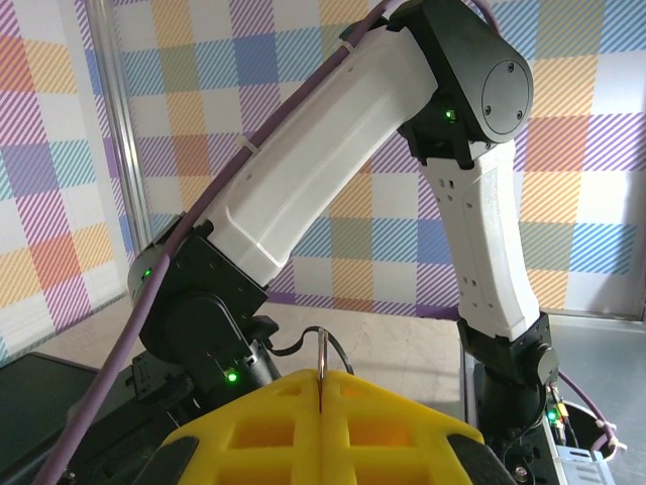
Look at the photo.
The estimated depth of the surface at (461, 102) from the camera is 25.9 cm.
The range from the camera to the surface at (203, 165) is 86.6 cm.
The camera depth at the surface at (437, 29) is 23.5 cm.
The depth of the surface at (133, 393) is 22.8 cm.
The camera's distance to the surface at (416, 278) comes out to 78.8 cm.
